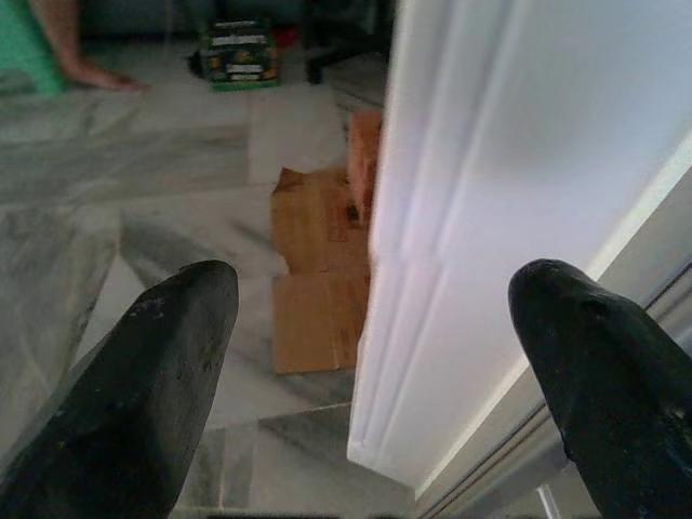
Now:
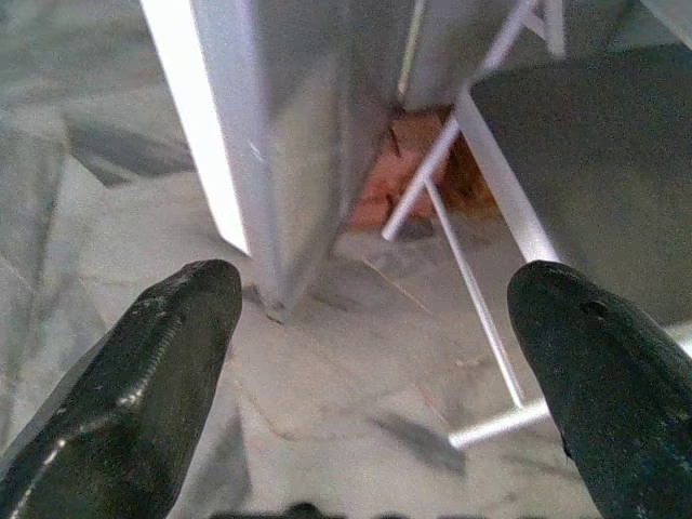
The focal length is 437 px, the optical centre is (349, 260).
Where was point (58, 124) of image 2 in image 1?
[114, 224]
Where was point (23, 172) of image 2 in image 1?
[72, 269]
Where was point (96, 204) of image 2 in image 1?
hidden
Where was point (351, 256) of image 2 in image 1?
hidden
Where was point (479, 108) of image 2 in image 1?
hidden
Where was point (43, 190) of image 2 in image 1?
[87, 290]
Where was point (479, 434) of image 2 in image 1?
out of view
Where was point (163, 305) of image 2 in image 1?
on the gripper
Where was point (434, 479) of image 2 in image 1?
out of view
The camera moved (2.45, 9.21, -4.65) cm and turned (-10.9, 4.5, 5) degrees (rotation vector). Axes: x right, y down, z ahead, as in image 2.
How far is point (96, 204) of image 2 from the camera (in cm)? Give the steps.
In image 1: hidden, so can't triangulate
Depth by eye ≈ 90.6 cm
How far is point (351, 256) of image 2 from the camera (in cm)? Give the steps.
In image 1: hidden, so can't triangulate
Depth by eye ≈ 87.3 cm
